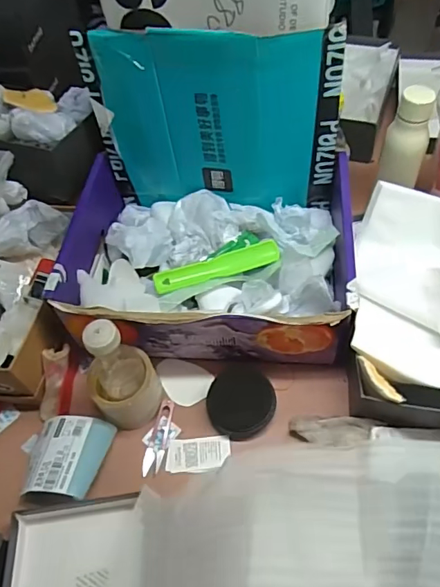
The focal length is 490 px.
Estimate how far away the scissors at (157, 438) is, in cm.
66.7
